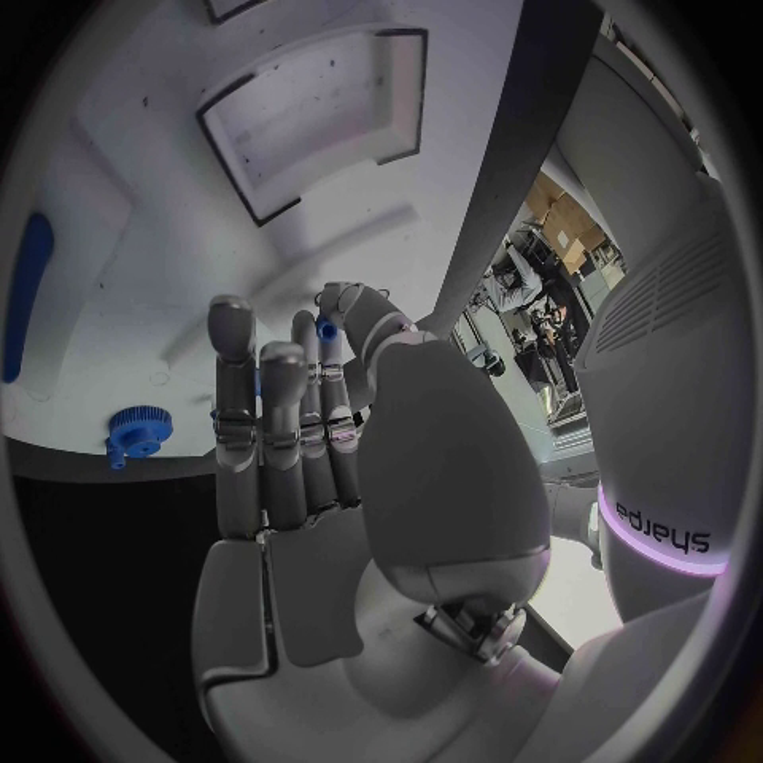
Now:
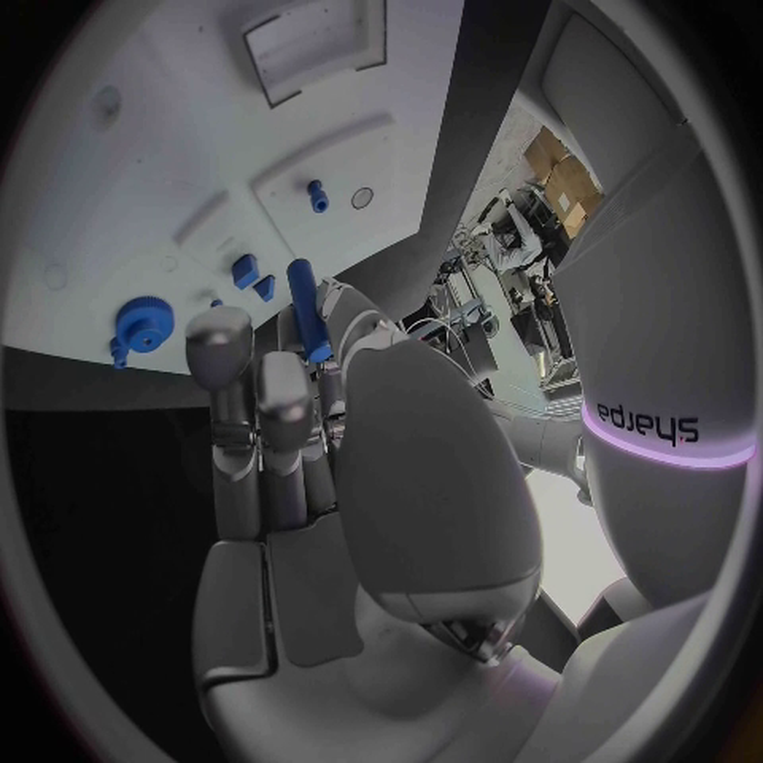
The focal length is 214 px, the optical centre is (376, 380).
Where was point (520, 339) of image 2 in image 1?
[525, 377]
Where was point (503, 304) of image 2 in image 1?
[506, 345]
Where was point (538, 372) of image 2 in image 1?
[544, 409]
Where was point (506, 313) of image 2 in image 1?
[510, 353]
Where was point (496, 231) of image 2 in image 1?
[497, 272]
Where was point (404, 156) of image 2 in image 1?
[424, 248]
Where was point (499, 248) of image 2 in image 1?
[501, 290]
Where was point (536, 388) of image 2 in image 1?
[544, 425]
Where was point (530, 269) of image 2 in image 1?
[531, 307]
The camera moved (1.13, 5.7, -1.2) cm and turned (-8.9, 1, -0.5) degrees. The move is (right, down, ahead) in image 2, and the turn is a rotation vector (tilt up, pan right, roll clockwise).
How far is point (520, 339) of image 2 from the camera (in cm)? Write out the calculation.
Same point in image 1: (525, 377)
Lens distortion: too large to triangulate
Depth by eye: about 293.4 cm
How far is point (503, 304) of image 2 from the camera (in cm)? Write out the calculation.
Same point in image 1: (506, 345)
Lens distortion: too large to triangulate
Depth by eye: about 298.5 cm
